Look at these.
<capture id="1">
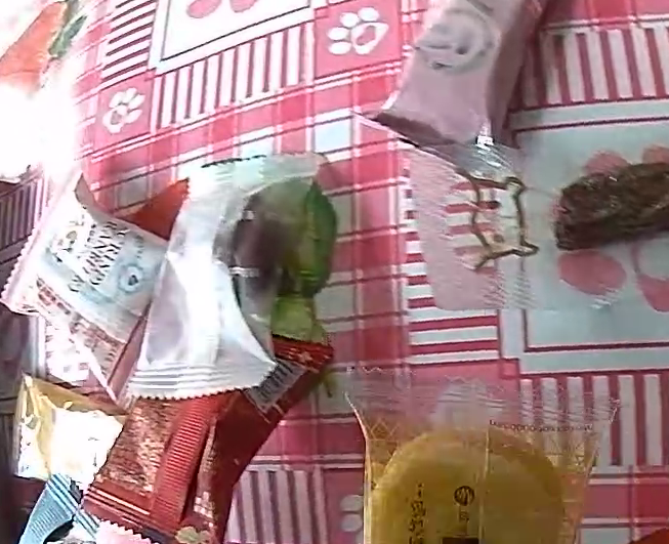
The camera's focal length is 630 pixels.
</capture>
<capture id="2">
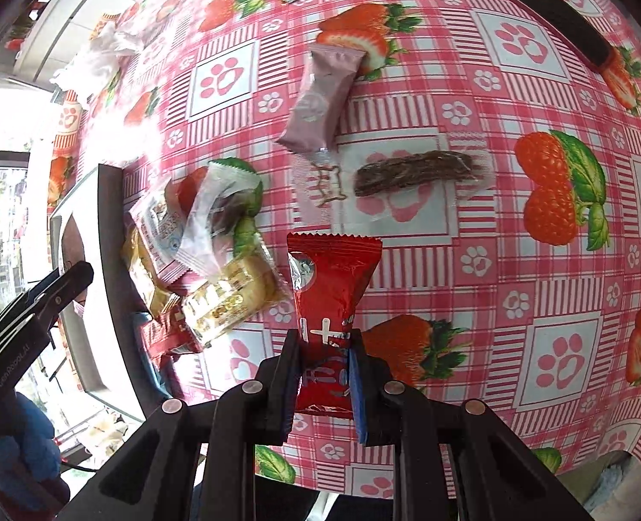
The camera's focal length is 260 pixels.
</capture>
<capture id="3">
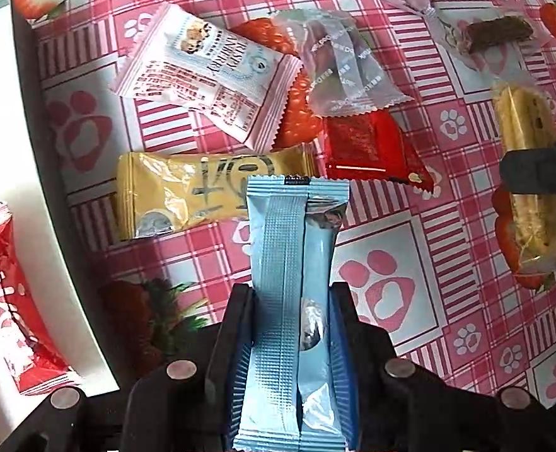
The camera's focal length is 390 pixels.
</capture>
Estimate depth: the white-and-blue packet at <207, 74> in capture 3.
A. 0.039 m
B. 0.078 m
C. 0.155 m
C. 0.155 m
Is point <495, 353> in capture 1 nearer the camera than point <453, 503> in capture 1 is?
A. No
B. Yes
A. No
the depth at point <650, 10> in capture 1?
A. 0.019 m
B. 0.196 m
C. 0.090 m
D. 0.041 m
B. 0.196 m
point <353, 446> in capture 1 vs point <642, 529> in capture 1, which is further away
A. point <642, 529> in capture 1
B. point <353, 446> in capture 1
B. point <353, 446> in capture 1
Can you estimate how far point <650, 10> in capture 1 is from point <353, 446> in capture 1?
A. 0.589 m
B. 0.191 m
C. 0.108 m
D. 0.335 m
B. 0.191 m
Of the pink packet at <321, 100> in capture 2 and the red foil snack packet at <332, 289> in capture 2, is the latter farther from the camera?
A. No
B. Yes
A. No
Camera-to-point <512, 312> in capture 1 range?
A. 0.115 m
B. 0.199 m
B. 0.199 m
